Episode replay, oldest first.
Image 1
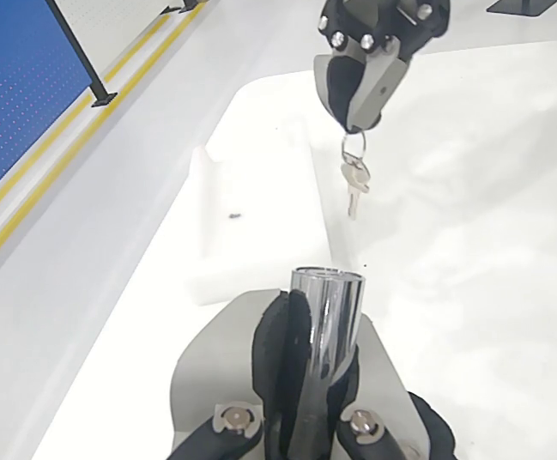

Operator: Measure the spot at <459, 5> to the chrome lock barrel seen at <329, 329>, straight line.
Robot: 283.4 cm.
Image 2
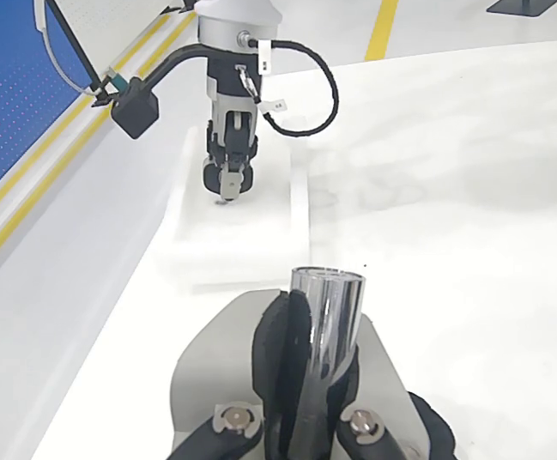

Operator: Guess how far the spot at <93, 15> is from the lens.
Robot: 288.7 cm.
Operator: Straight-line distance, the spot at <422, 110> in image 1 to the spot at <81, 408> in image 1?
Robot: 57.4 cm.
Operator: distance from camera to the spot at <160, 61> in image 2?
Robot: 314.2 cm.
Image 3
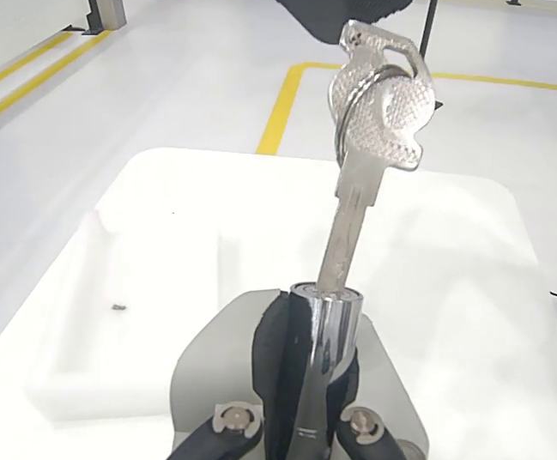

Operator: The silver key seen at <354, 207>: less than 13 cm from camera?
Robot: Yep.
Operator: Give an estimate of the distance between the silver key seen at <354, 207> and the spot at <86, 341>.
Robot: 37.4 cm.
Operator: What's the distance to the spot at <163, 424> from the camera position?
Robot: 33.7 cm.
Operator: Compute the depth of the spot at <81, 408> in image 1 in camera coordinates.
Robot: 39.0 cm.
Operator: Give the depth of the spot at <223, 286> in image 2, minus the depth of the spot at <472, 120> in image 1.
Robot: -10.0 cm.
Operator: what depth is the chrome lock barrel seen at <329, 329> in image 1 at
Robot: 10.4 cm.
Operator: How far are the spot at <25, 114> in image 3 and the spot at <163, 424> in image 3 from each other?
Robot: 262.6 cm.
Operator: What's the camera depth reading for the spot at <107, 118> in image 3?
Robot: 239.0 cm.
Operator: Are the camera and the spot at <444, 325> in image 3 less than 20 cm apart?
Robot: Nope.
